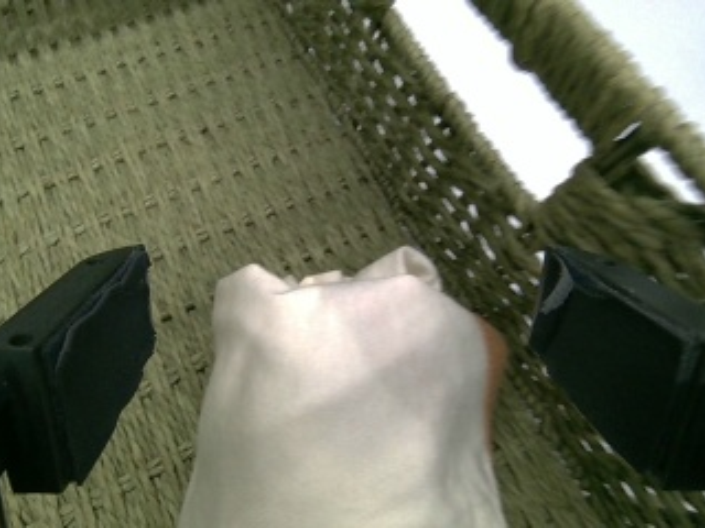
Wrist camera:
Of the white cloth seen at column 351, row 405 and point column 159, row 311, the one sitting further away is point column 159, row 311.
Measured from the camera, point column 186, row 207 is 19.4 centimeters away.
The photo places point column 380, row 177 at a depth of 21.2 centimeters.
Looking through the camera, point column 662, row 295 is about 7.9 centimeters away.
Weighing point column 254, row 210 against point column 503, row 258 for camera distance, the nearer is point column 503, row 258.
